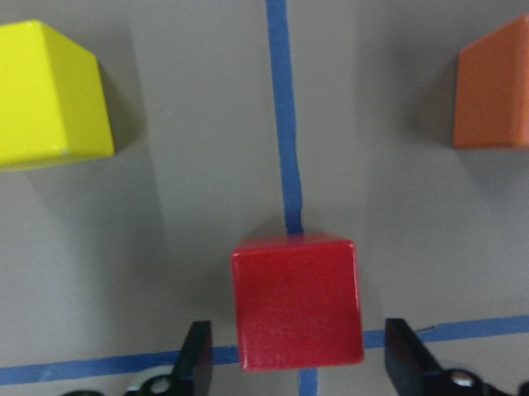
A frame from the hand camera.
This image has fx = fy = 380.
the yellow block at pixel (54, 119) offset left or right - 3.6 inches left
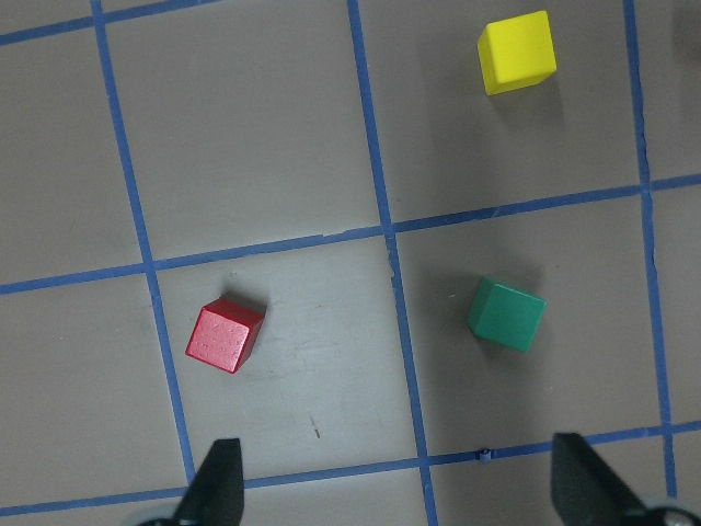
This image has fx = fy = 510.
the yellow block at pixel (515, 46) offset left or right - 4.7 inches right
